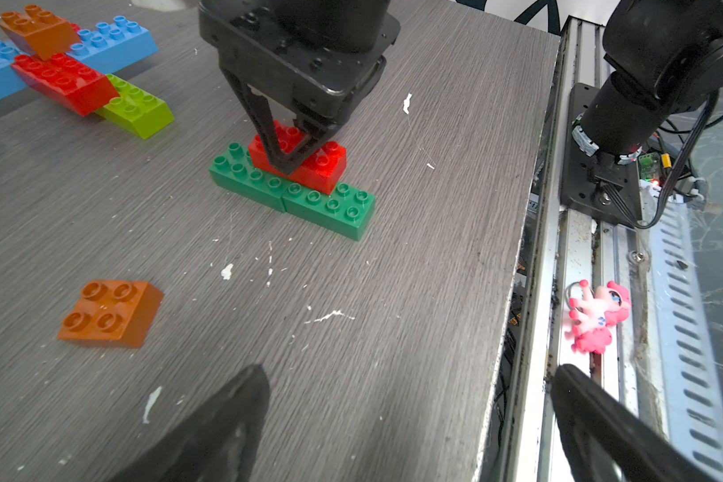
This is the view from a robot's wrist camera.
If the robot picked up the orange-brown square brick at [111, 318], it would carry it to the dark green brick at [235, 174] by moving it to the right in the frame.
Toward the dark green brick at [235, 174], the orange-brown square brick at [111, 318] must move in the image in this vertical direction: up.
